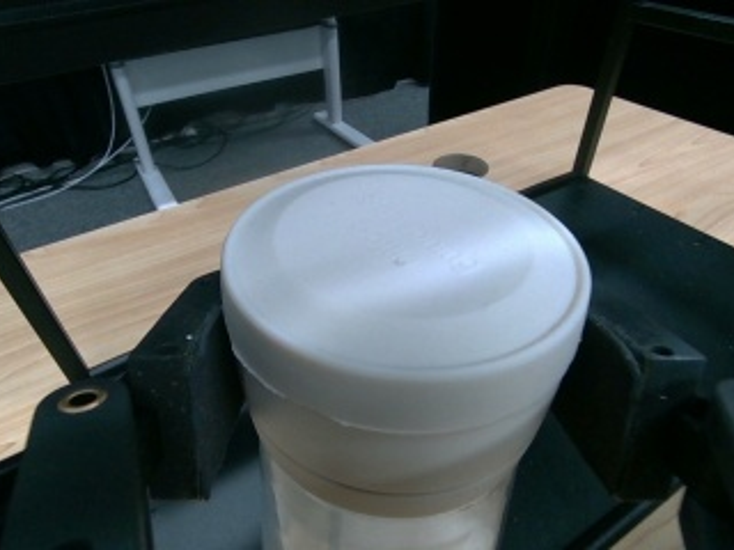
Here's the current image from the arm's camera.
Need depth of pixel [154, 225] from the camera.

15.1 in

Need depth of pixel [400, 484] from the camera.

2.5 in

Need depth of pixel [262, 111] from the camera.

81.5 in

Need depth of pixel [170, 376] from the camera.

2.6 in

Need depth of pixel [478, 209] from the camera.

3.0 in

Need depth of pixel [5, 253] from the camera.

7.6 in

